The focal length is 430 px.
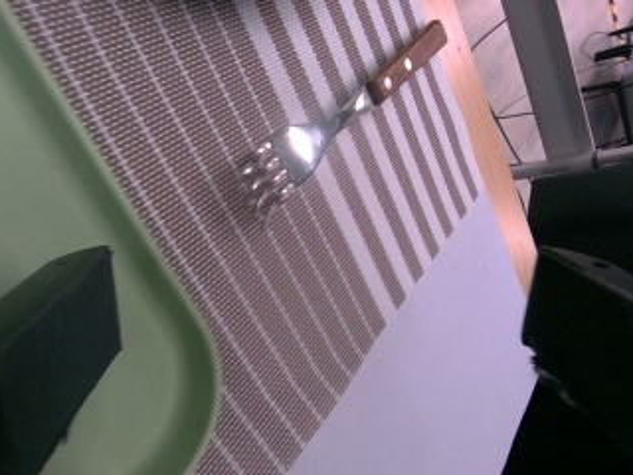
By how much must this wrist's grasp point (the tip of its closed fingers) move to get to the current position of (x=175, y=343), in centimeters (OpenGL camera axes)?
(-4.4, -2.5, -2.0)

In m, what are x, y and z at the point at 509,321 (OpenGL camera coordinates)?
(0.145, -0.064, -0.337)

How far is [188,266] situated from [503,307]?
26.5 cm

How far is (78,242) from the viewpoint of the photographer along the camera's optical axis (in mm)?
115

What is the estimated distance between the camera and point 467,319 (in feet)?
0.949

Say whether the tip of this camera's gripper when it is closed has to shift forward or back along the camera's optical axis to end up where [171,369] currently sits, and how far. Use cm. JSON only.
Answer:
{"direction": "forward", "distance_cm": 2.0}

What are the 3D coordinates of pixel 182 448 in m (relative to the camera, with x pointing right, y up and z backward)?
(-0.041, -0.065, -0.128)

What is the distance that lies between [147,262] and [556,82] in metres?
2.575

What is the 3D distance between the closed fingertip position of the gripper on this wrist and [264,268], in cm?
5.9

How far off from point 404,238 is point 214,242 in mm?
123

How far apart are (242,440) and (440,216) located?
178 millimetres

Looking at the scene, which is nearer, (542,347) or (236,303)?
(542,347)

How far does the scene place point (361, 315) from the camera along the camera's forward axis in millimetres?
210

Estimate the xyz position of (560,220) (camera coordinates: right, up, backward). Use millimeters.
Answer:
(1283, 89, -2379)

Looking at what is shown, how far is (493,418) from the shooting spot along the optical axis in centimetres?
30.3

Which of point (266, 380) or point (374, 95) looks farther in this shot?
point (374, 95)

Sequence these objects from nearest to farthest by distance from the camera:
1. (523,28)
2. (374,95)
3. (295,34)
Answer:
(295,34) → (374,95) → (523,28)

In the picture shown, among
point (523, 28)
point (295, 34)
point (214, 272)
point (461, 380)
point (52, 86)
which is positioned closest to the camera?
point (52, 86)

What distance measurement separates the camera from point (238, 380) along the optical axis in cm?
15.6

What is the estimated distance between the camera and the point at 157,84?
0.138 m

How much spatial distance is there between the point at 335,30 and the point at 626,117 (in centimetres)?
448.3

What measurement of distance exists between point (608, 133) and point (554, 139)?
6.402ft

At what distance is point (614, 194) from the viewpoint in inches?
92.11

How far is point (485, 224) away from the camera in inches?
12.67

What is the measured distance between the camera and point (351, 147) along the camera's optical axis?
0.210 metres

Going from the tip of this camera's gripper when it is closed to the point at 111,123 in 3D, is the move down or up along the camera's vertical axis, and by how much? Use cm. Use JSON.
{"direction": "up", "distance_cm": 4.3}

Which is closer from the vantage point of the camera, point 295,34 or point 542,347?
point 542,347
